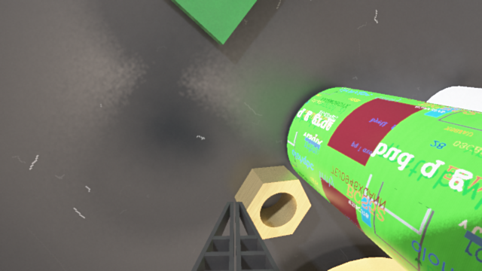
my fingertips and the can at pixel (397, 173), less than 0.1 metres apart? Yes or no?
Yes.
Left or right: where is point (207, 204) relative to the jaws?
Left.
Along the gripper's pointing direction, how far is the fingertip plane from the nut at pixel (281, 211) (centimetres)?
Around 3.4 centimetres.
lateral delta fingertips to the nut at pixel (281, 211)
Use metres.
Right: 0.031 metres.
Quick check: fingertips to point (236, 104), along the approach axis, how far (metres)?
Around 0.042 metres.
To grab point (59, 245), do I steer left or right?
Left.
